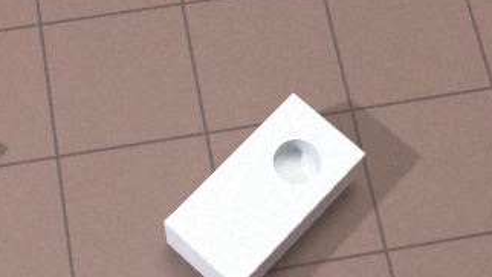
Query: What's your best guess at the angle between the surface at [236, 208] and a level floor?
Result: about 0°
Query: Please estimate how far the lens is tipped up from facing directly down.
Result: about 22°
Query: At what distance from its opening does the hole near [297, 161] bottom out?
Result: about 0.012 m
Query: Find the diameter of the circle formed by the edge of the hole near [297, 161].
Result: about 0.018 m
